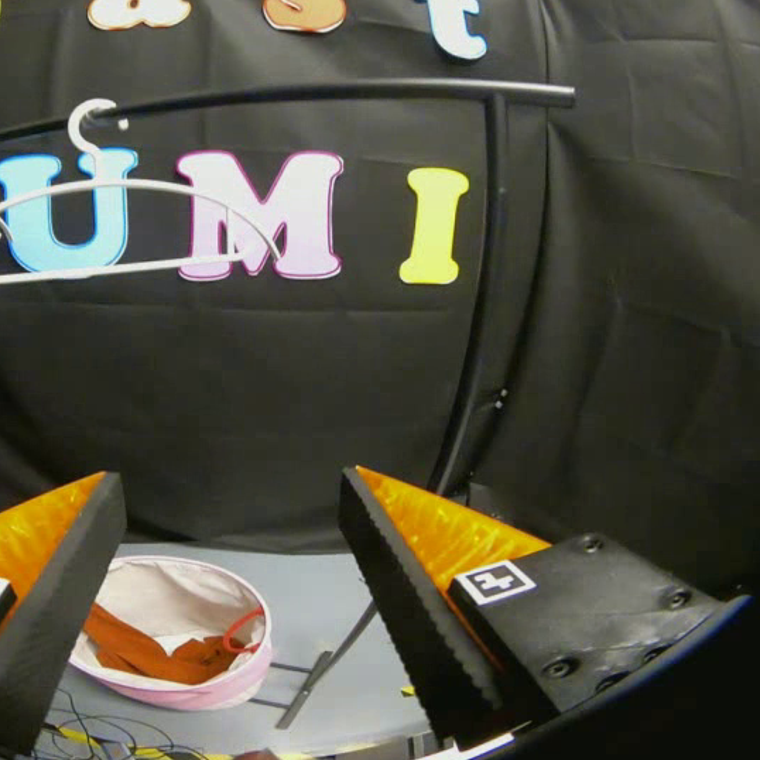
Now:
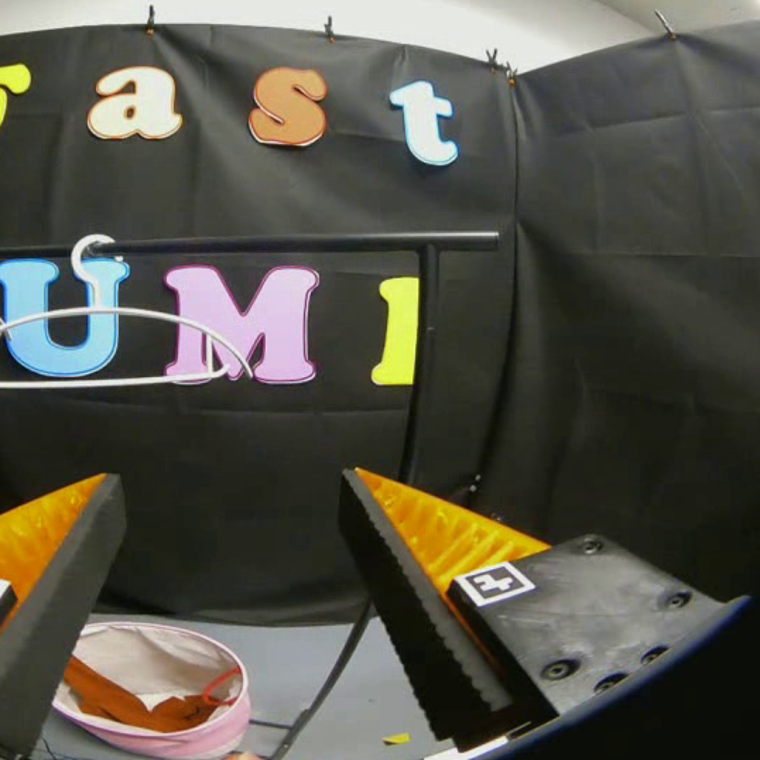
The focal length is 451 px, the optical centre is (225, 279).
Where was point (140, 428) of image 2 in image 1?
[153, 334]
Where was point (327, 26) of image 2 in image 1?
out of view
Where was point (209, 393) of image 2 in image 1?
[227, 290]
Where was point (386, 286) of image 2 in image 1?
[415, 175]
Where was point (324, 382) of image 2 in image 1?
[349, 278]
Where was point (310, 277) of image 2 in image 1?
[334, 163]
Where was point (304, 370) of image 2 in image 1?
[328, 265]
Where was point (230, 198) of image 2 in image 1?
[246, 81]
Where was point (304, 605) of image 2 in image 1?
[325, 530]
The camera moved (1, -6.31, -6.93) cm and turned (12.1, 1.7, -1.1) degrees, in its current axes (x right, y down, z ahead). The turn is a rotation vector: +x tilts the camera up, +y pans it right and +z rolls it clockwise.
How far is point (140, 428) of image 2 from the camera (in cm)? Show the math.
Match in image 1: (153, 334)
Lens distortion: too large to triangulate
Depth ≈ 99.5 cm
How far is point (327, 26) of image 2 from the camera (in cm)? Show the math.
Match in image 1: out of view, so can't triangulate
Depth ≈ 116.8 cm
